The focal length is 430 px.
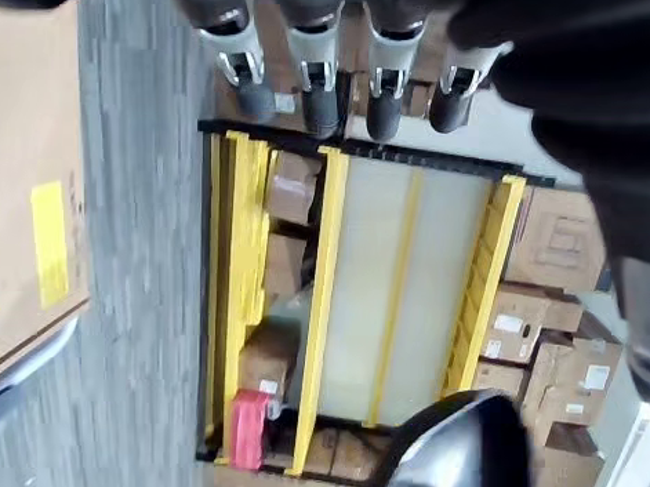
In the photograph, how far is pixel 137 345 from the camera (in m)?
1.36

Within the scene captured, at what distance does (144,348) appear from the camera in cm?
140.2

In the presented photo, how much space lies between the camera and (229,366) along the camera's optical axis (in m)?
1.84

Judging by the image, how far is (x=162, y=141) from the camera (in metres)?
1.30

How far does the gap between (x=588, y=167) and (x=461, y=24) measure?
0.04 meters

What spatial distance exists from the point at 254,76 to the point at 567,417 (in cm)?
210.5

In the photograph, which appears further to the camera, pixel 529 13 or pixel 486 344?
pixel 486 344

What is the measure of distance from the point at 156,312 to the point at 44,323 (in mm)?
1062

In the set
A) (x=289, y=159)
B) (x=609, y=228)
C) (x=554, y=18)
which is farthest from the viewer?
(x=289, y=159)

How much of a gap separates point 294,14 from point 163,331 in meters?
1.52

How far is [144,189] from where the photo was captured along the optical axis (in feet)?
4.11

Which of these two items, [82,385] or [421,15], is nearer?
[421,15]

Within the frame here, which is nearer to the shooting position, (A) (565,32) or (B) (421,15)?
(A) (565,32)

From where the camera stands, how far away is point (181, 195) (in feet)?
4.78

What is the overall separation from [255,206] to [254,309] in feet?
1.49

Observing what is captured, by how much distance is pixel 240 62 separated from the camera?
14.9cm

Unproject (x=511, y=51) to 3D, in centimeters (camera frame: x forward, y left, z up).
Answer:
(8.0, -3.6, 3.7)

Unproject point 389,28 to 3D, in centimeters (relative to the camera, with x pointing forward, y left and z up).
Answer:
(13.9, -2.1, 7.0)

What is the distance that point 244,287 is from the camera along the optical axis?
5.608 feet

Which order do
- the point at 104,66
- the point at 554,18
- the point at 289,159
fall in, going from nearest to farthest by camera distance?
the point at 554,18
the point at 104,66
the point at 289,159

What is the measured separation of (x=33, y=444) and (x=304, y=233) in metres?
1.06

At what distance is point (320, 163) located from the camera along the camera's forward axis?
1556 millimetres

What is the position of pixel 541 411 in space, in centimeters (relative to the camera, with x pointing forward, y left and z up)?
(177.1, -93.0, -72.3)
